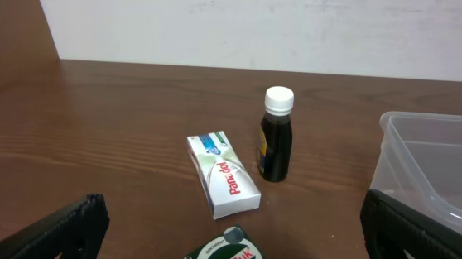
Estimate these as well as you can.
Would the white cap near (280, 94) remain out ahead of the end effector after it moves 4 inches forward?
Answer:
Yes
Right or left: which way to slide the gripper toward the white cap near (280, 94)?
Answer:
Right
Are you pointing at the white Panadol box near (232, 193) closely enough that the miss is under 2 inches?
Answer:
No
